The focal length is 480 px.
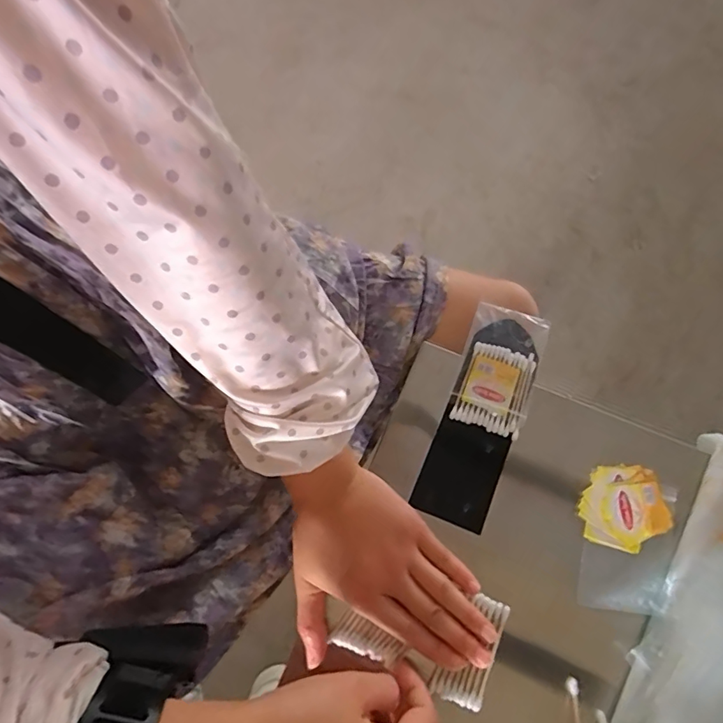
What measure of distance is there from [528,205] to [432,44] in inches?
27.38

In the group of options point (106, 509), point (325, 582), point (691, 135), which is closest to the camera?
point (325, 582)

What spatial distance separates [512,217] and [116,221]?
3.239 ft

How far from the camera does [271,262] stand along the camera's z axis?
246mm

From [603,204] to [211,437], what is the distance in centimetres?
100.5

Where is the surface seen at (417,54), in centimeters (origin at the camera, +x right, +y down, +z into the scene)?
(17.2, -91.6, 144.5)

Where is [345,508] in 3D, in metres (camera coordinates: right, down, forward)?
(-0.010, 0.105, 0.343)

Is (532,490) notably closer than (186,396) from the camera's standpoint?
No

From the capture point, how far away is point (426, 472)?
38.7 centimetres

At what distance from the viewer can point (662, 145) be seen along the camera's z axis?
42.87 inches

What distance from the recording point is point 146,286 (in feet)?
0.779

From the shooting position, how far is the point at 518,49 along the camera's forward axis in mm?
1238

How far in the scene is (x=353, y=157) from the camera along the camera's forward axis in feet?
3.713

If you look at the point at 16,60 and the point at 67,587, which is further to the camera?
the point at 67,587

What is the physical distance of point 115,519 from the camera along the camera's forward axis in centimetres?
39.9

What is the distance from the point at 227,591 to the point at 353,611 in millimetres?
114

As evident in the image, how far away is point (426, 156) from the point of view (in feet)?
3.609

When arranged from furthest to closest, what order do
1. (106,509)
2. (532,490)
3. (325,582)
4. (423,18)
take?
(532,490) → (423,18) → (106,509) → (325,582)

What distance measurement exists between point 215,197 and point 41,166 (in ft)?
0.209

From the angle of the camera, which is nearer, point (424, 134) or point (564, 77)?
point (424, 134)

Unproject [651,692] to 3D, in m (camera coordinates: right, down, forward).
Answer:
(0.199, 0.227, 0.315)

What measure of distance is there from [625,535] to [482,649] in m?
0.141

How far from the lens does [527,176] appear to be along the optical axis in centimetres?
109.7
